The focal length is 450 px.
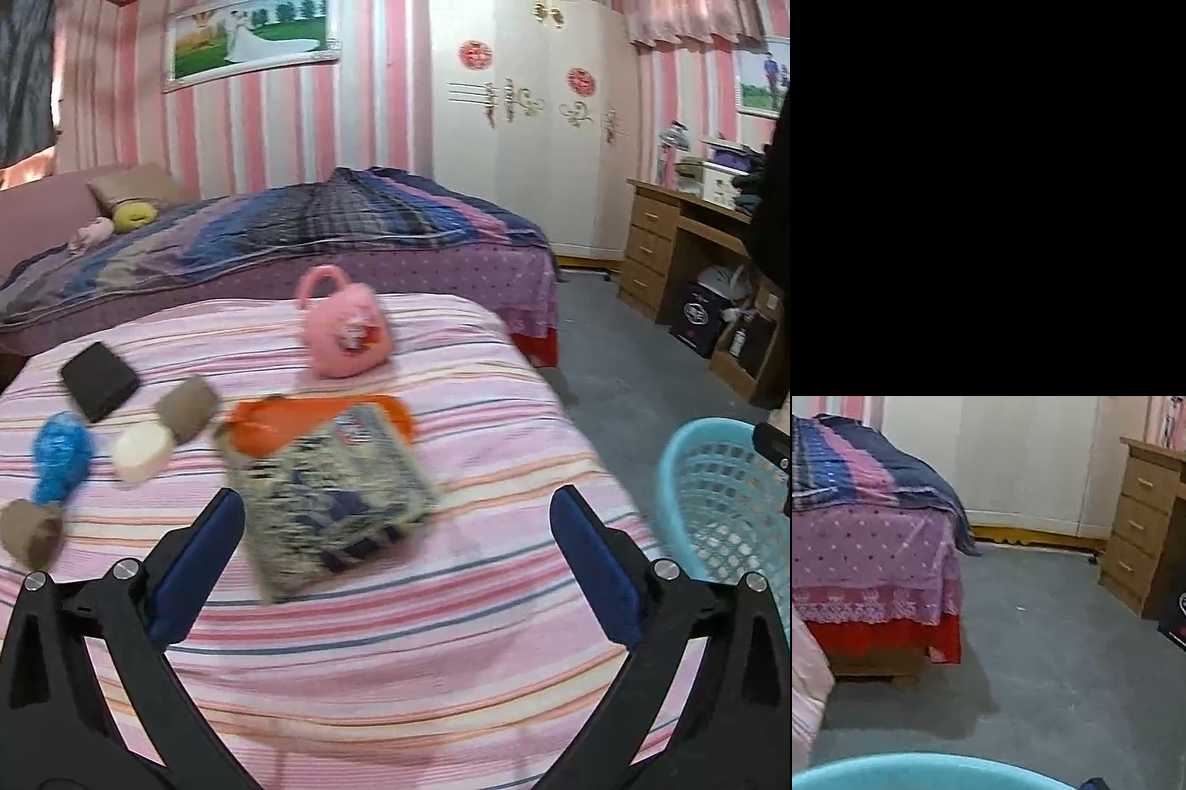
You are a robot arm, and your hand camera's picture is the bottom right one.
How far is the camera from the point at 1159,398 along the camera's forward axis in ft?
8.042

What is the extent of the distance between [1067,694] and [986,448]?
1.519 meters

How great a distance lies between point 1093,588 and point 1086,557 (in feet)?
1.688

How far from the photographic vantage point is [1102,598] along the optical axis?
79.88 inches

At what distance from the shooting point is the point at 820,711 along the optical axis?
1.599 feet

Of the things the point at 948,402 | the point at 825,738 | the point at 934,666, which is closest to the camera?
the point at 825,738

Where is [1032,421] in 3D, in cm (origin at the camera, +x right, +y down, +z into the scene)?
(26.9, -93.9, 232.1)

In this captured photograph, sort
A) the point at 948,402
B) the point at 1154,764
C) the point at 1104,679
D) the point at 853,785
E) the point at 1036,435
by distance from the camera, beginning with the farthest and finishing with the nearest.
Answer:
1. the point at 1036,435
2. the point at 948,402
3. the point at 1104,679
4. the point at 1154,764
5. the point at 853,785

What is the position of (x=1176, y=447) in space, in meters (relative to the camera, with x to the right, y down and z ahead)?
(1.031, -0.794, 2.167)

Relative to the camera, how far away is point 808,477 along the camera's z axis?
881 millimetres

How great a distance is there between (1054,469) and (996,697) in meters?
1.682

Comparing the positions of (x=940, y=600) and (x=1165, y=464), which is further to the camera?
(x=1165, y=464)

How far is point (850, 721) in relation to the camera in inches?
37.12

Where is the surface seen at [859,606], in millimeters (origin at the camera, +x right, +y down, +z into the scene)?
(-274, 26, 918)

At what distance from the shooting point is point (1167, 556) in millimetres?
1795

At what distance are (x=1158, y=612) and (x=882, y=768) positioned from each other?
1880mm

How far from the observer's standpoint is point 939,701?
1088 millimetres

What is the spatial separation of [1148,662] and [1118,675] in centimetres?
20.9

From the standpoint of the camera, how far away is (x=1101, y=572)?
2191 mm

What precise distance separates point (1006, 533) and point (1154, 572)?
96.2 cm

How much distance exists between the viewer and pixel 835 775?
0.199 meters

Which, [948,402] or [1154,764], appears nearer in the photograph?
[1154,764]

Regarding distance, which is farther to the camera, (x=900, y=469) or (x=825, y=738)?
(x=900, y=469)
